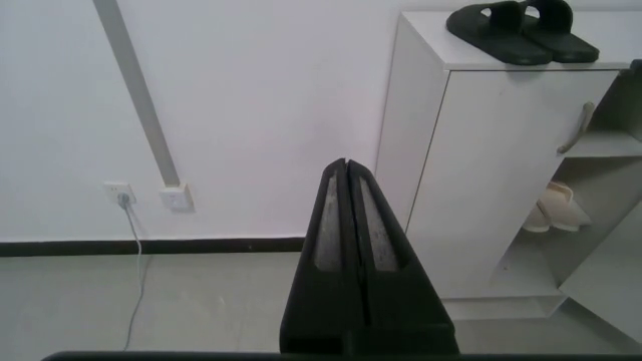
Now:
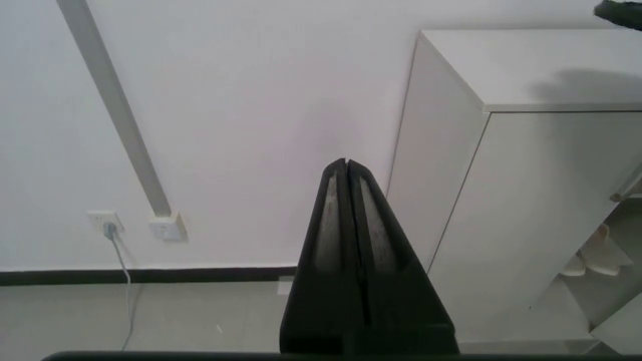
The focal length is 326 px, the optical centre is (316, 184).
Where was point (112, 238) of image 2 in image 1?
[126, 208]
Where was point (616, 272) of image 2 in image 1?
[576, 229]
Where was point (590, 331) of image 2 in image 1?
[557, 287]
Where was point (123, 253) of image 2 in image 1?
[135, 223]
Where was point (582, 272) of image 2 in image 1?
[546, 228]
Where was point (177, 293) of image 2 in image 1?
[183, 262]
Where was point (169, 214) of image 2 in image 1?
[177, 184]
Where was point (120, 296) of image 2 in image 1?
[131, 267]
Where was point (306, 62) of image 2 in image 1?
[302, 42]
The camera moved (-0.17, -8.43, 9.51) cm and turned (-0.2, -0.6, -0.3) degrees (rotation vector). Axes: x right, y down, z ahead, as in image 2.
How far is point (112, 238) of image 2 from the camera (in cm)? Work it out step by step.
In image 1: (126, 208)
Lens distortion: small
Corrected for the turn = (126, 208) rotated by (0.2, 0.6, 0.3) degrees = (130, 206)
Shift in y = 206 − 238 = -32 px
Pixels from centre = 206 − 184 = 22 px
Depth = (focal length × move down − pixels from centre × move ahead) / shift = (326 × (-8.43) − 22 × 9.51) / (-32) = (-2748.18 − 209.22) / (-32) = -2957.4 / (-32) = 92.4 cm
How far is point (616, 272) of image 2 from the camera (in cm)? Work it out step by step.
In image 1: (576, 229)
Lens distortion: too large to triangulate
Depth ≈ 72.2 cm
